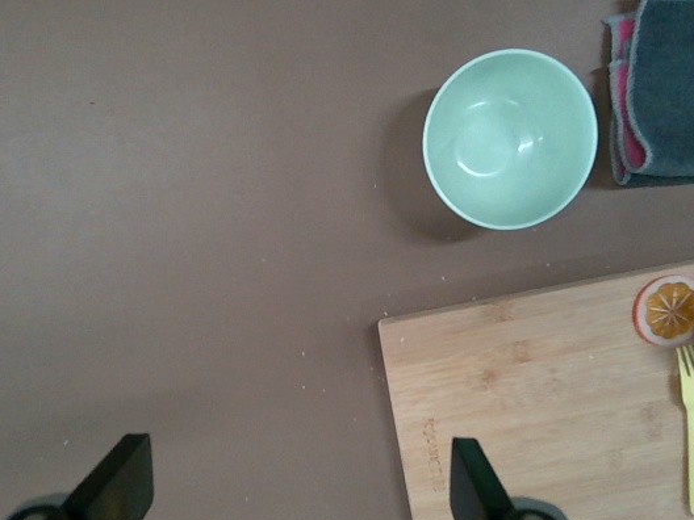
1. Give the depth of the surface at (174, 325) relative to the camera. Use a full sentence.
Seen from the camera, the surface at (174, 325) lies at a depth of 0.411m.
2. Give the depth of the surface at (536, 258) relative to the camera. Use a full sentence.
Seen from the camera, the surface at (536, 258) lies at a depth of 0.413m.
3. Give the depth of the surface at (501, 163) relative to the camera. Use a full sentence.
Seen from the camera, the surface at (501, 163) lies at a depth of 0.387m.
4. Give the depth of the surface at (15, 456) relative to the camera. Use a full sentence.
Seen from the camera, the surface at (15, 456) lies at a depth of 0.424m.
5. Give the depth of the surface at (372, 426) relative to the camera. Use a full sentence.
Seen from the camera, the surface at (372, 426) lies at a depth of 0.431m.
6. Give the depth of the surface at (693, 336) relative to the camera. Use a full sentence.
Seen from the camera, the surface at (693, 336) lies at a depth of 0.410m.
